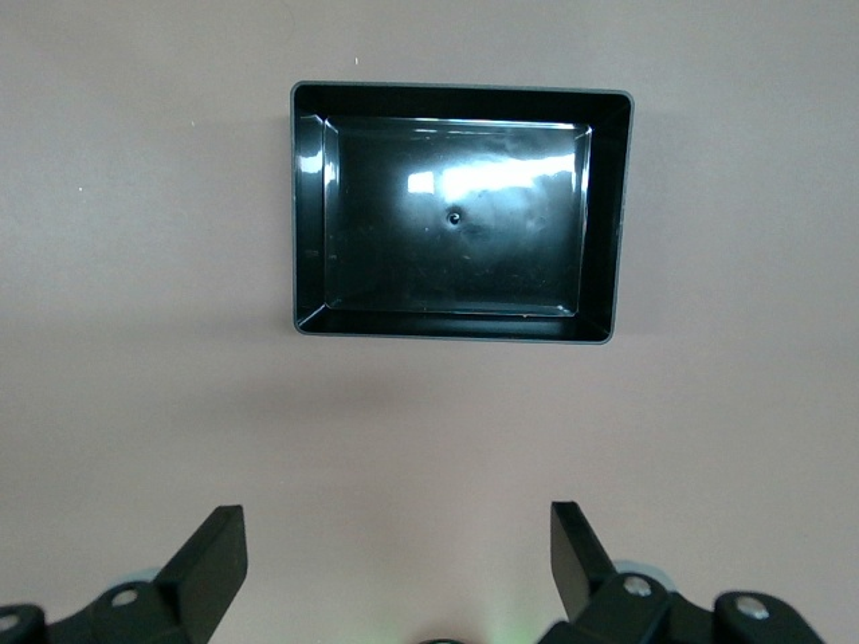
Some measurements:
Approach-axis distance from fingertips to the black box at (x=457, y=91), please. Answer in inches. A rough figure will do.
Approximately 14 in.
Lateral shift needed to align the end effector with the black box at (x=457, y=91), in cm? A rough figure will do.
From here, 4 cm to the right.
